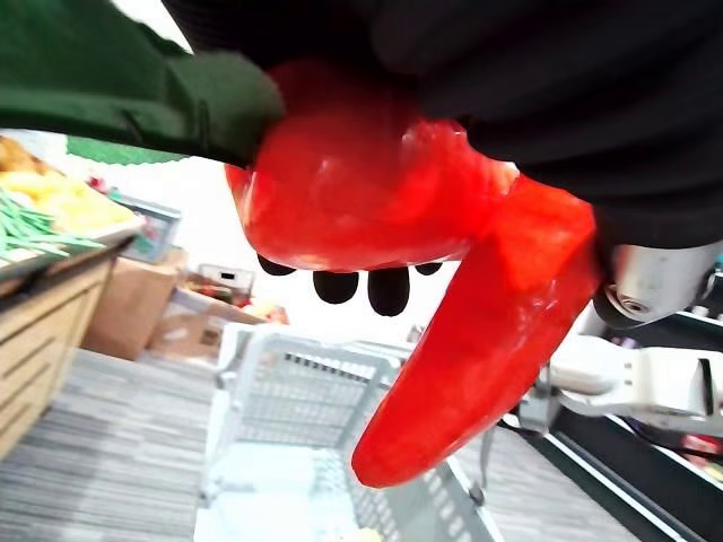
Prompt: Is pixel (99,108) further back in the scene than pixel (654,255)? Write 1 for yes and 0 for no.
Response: 0

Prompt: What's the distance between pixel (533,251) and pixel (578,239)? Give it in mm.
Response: 16

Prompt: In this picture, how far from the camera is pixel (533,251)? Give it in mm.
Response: 96

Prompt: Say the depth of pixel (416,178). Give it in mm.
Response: 85

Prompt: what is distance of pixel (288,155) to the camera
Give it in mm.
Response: 78

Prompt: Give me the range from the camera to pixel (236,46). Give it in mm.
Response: 78

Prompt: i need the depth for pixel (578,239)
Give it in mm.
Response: 100

